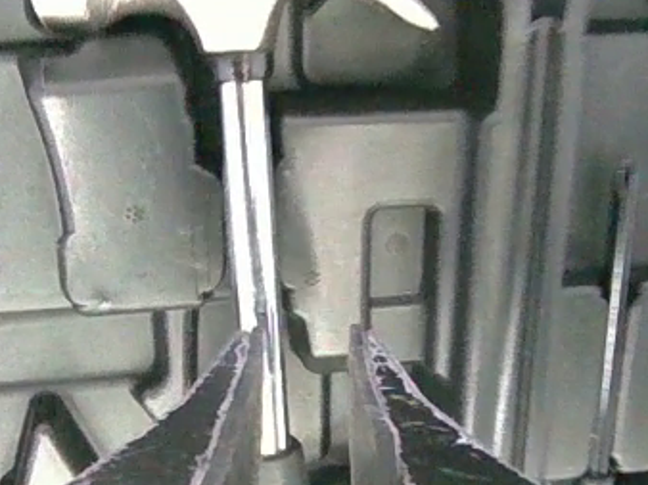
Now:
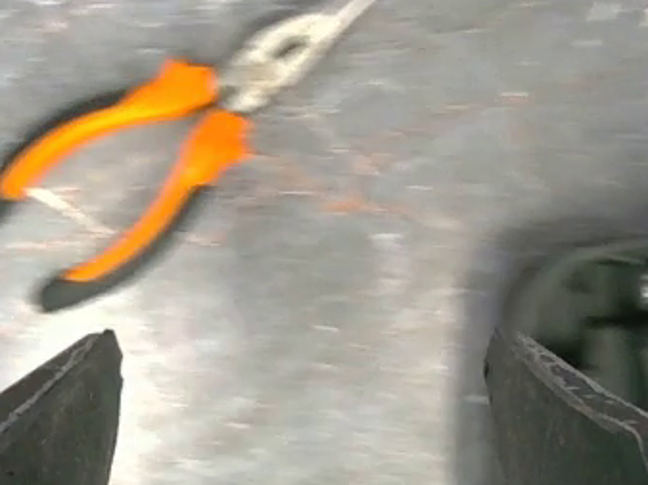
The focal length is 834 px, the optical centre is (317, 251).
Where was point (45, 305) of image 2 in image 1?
out of view
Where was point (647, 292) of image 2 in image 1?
out of view
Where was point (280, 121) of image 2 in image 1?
out of view
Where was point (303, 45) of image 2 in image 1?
out of view
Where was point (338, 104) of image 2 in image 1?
out of view
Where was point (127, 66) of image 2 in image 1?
out of view
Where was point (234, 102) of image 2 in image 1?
out of view
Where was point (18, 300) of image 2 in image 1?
out of view
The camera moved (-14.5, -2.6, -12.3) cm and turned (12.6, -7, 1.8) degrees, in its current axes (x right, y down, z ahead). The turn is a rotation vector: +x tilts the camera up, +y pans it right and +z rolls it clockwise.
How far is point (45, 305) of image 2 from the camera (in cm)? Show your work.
Same point in image 1: out of view, so can't triangulate
Estimated depth ≈ 27.8 cm
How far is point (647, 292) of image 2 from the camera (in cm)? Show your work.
Same point in image 1: out of view, so can't triangulate
Estimated depth ≈ 28.5 cm
